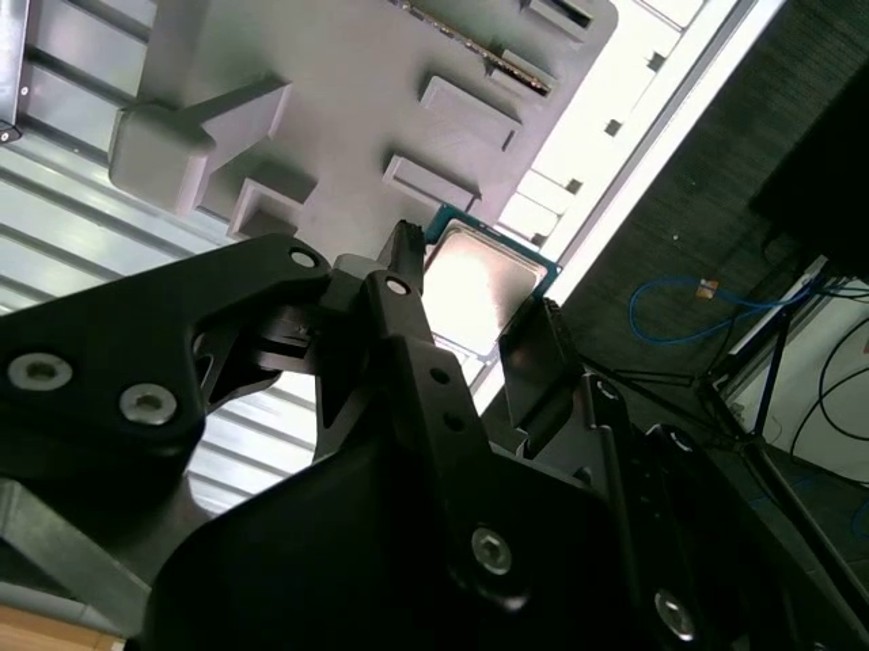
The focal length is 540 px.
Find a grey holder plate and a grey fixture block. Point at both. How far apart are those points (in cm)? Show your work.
Grey holder plate: at (360, 61), depth: about 29.0 cm
Grey fixture block: at (493, 128), depth: about 30.0 cm
Gap across the image: about 8.0 cm
Depth gap = 30.0 - 29.0 = 1.0 cm
Total distance = sqrt(gap across the image^2 + depth gap^2) = sqrt(8.0^2 + 1.0^2) = 8.1 cm
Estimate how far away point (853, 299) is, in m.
1.142
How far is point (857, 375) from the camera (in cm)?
125.8
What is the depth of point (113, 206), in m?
0.342
